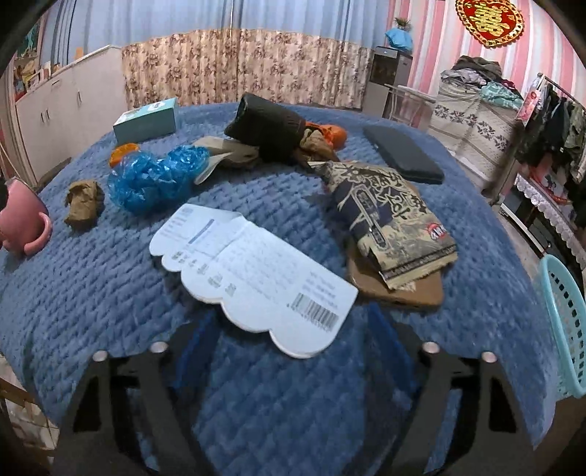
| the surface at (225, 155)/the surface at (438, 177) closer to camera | The surface at (225, 155). |
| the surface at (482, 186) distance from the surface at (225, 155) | 210.4 centimeters. |
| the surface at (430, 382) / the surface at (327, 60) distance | 294.1 centimeters. |
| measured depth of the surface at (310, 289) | 12.2 centimeters. |
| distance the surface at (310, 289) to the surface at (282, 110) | 18.0 centimeters. |
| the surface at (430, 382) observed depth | 5.0 centimeters. |
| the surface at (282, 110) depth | 20.2 centimeters. |
